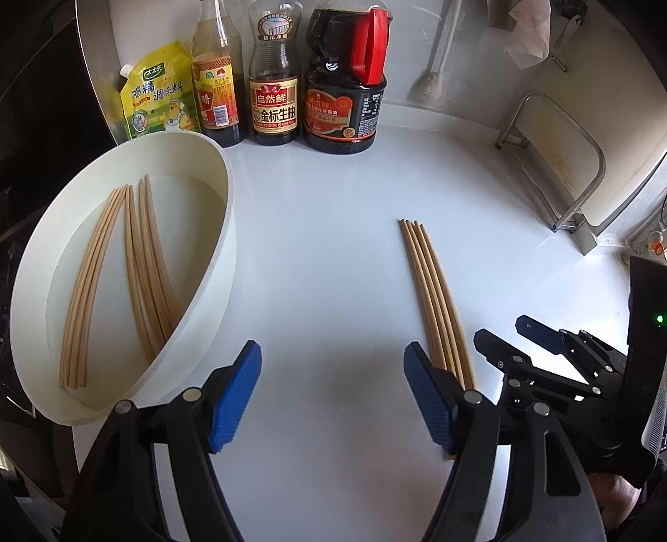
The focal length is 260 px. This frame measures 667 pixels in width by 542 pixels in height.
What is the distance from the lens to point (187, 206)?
0.714 feet

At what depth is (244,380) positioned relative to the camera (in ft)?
0.311

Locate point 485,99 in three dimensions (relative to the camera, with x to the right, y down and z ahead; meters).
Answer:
(0.270, -0.319, 0.305)

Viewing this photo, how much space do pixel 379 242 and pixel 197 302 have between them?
0.585 feet

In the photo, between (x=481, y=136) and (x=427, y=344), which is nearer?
(x=427, y=344)

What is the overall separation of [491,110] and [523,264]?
1.006 ft

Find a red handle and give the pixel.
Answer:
[377,47]

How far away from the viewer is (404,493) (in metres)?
0.142

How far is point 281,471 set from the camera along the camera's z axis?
14.6cm

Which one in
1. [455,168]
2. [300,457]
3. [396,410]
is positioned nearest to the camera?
[300,457]

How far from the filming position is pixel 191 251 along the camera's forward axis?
0.642ft

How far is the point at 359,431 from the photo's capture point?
0.166 metres

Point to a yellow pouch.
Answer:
(156, 92)

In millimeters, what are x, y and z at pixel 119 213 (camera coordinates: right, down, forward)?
(-244, -76, 209)

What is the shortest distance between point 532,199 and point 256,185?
1.422 ft

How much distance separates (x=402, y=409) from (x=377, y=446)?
36mm

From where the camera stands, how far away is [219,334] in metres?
0.190

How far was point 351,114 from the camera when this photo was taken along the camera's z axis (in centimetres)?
25.0

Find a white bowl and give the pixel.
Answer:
(225, 267)

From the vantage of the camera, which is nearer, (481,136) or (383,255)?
(383,255)
